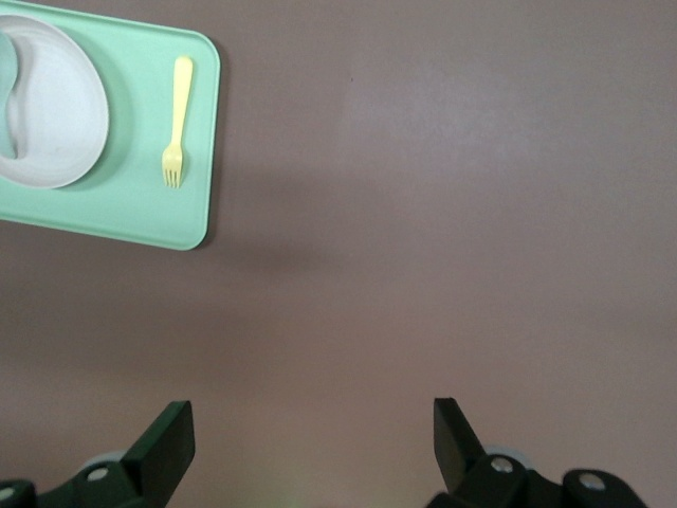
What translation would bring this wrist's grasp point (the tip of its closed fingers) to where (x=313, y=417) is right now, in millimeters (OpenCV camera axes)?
(-30, 179, 439)

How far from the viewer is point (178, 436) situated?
135mm

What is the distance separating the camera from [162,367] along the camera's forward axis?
0.597 m

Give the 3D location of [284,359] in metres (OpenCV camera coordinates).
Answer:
(-0.081, 0.147, 0.581)

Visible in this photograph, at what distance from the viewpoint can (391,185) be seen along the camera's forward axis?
0.511m

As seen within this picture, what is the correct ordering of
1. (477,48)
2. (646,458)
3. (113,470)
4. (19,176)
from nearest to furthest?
1. (113,470)
2. (477,48)
3. (19,176)
4. (646,458)

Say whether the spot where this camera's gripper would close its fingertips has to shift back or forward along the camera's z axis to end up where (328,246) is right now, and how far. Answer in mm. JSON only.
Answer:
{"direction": "forward", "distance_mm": 372}

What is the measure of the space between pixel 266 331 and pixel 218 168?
0.750 ft

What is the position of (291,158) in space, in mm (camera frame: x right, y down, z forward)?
(-62, -121, 510)

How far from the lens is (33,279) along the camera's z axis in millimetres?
574

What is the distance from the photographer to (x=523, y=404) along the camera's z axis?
0.576m

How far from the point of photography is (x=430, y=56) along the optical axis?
47.0 centimetres

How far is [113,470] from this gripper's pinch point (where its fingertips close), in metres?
0.076

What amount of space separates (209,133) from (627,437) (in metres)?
0.708

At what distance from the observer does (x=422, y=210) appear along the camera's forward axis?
0.516m

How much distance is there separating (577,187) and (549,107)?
10.3 cm

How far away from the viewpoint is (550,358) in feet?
1.824

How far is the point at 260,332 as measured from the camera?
0.573 meters

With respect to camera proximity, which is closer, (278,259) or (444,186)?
(444,186)

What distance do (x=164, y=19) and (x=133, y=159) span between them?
170 mm

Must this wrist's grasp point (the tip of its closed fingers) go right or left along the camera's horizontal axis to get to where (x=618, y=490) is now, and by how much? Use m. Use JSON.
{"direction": "right", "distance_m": 0.073}

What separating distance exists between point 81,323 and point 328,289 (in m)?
0.364

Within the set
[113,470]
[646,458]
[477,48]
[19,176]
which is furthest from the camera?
[646,458]

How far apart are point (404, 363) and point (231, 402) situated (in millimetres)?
263

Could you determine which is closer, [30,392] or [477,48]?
[477,48]

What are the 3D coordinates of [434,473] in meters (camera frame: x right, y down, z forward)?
(0.141, 0.330, 0.615)

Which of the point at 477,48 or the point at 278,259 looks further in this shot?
the point at 278,259
